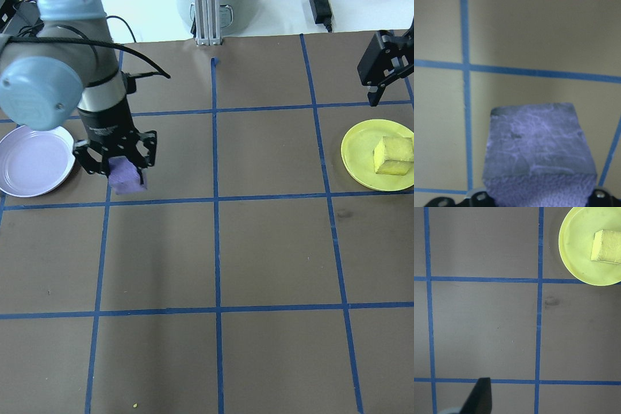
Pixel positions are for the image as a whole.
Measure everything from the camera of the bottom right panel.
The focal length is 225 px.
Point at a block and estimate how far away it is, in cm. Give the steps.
Pixel: (612, 246)
Opposite edges: (609, 262), (613, 230)
Size in the image = √((613 − 609)² + (262 − 230)²) = 32 px
Physical size ≈ 6.0 cm
Depth = focal length × physical size ÷ size in the image = 225 × 6.0 ÷ 32 = 42.2 cm
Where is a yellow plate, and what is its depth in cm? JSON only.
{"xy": [579, 238], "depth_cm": 48.1}
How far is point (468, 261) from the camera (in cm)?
48.9
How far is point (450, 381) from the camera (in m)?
0.530
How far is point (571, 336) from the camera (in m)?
0.516
